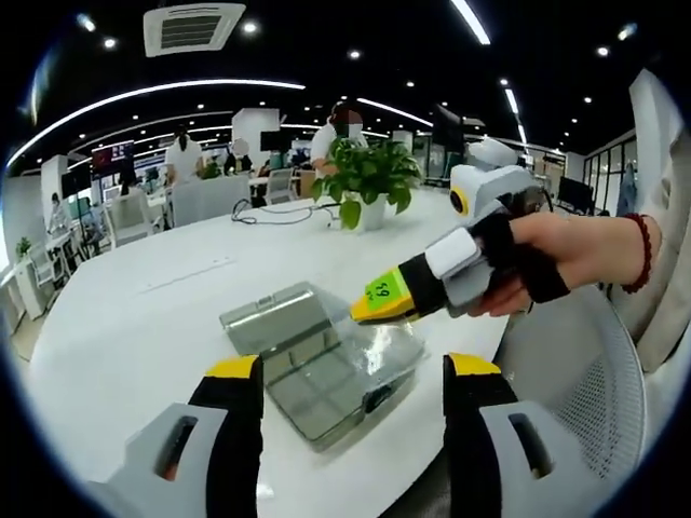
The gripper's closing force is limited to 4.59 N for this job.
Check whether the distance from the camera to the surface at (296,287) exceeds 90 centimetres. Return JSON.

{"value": false}

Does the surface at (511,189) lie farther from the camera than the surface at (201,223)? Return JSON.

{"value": false}

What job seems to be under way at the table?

Someone seems to be using hand-held grippers to open or close a clear plastic box.

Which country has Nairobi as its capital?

Kenya

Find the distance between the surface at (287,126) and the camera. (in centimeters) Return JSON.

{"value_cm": 510.9}

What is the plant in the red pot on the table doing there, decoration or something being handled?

The pot is white, not red, and the plant just seems to be decoration.

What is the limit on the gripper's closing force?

The closing force is limited to 4.59 N.

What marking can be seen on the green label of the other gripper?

The green label has dark handwritten-looking characters on it.

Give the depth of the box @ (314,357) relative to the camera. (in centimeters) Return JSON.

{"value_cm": 26.6}

